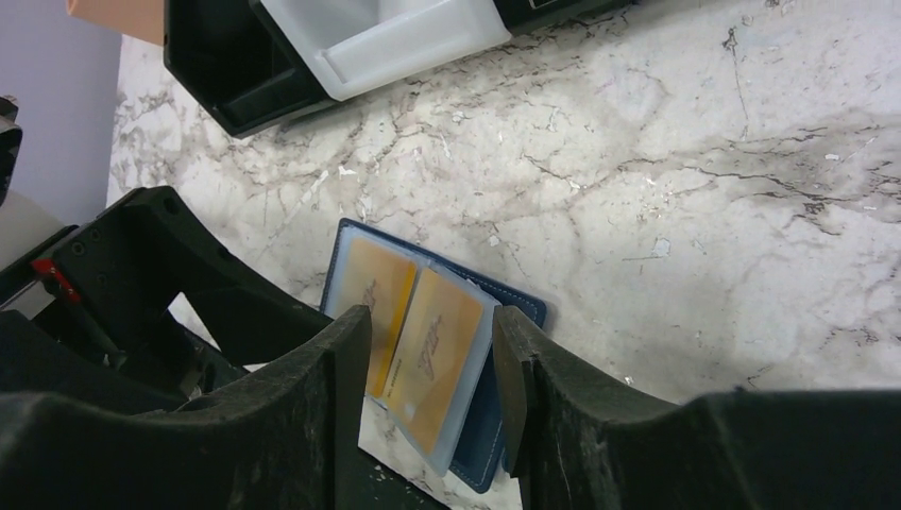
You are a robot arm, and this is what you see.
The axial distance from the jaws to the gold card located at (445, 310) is 2in.
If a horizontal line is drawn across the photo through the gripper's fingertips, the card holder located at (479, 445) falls below it.
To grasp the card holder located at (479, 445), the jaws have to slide right.
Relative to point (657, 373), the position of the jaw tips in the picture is higher.
